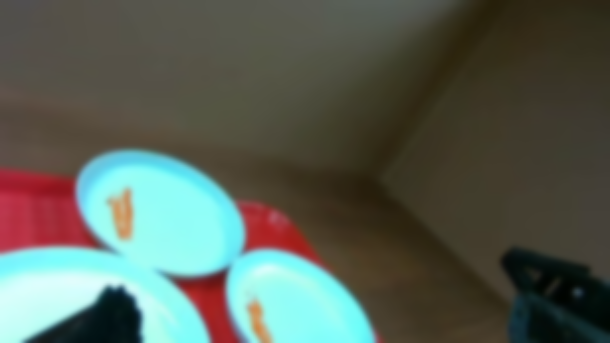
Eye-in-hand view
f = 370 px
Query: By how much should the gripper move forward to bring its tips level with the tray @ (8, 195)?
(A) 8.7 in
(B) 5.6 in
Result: A
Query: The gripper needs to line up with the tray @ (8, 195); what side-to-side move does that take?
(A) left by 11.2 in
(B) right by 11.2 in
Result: A
